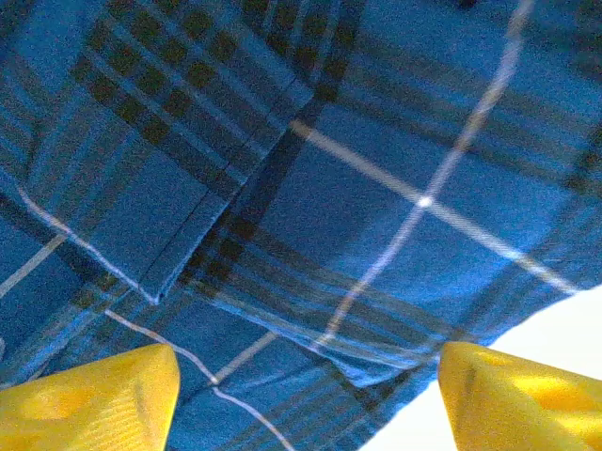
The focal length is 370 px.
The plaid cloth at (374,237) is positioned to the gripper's right.
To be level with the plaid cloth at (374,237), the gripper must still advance 2in.
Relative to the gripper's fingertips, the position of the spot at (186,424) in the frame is lower.
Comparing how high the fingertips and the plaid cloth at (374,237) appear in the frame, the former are lower.
